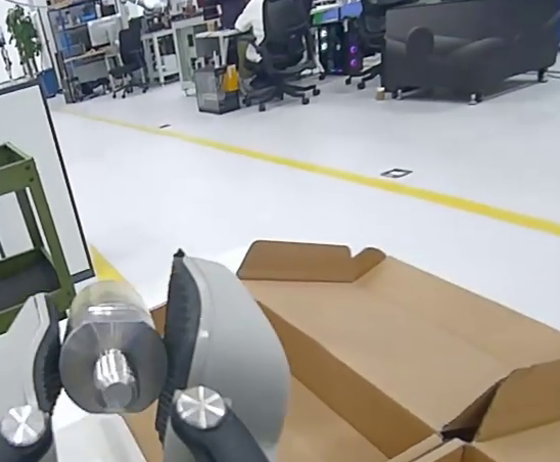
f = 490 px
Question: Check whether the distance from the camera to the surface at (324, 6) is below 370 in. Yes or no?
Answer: Yes.

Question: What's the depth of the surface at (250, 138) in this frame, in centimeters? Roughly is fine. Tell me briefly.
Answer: The surface at (250, 138) appears at a camera distance of 393 cm.

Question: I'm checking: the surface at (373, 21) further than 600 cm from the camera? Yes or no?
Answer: No.

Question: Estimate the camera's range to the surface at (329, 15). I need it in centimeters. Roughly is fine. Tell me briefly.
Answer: Seen from the camera, the surface at (329, 15) lies at a depth of 517 cm.

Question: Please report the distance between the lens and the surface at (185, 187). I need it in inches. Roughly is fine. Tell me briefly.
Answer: The z-distance from the camera to the surface at (185, 187) is 122 in.

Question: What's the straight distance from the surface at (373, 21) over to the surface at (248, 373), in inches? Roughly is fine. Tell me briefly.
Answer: Going straight from the surface at (373, 21) to the surface at (248, 373) covers 197 in.

